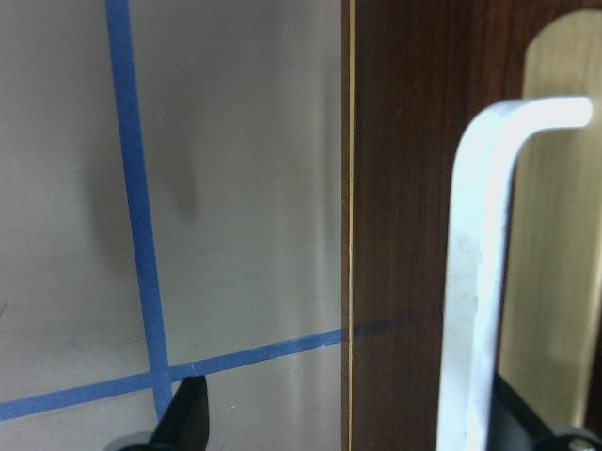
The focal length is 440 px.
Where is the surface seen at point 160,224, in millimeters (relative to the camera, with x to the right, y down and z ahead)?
(-77, 0, 229)

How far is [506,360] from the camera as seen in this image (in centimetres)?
14.2

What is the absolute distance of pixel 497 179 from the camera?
0.101 m

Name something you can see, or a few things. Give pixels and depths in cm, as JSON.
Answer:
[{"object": "dark grained drawer", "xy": [404, 188], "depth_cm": 19.4}, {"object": "smooth cream handle", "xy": [475, 283], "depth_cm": 10.8}]

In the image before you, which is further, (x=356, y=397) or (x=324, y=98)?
(x=356, y=397)

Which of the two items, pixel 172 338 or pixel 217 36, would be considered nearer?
pixel 217 36

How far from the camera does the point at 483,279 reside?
10.7 centimetres

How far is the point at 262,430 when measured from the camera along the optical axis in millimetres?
283

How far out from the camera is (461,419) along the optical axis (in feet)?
0.390

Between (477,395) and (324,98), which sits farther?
(324,98)

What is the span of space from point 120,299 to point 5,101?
107mm

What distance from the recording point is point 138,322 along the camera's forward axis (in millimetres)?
237

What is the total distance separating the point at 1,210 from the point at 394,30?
0.192 meters

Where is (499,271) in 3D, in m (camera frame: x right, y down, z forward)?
(0.047, 0.011, 0.108)

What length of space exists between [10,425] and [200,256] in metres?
0.128

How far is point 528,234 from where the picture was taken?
0.127 meters

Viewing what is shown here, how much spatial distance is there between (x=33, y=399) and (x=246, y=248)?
13.4 cm

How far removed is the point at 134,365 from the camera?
0.792ft
